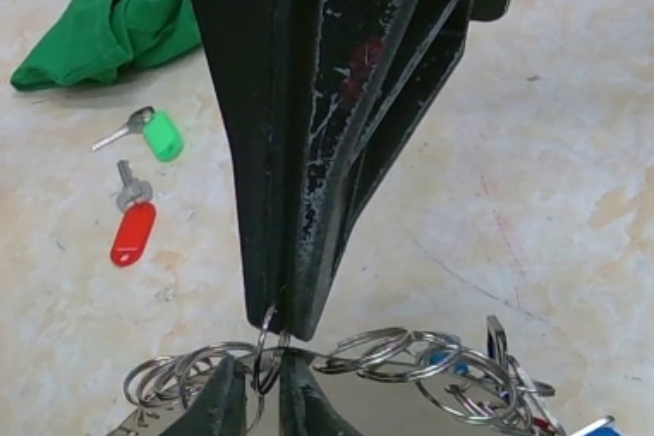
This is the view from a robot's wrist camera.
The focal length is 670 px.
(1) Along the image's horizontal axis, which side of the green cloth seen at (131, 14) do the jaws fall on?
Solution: Right.
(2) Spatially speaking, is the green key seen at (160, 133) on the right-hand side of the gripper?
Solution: No.
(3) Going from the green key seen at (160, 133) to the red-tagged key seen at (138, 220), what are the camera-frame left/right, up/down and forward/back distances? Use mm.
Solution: Left by 8 mm, down by 64 mm and back by 37 mm.
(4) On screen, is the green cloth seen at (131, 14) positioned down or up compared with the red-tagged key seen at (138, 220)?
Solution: Up.
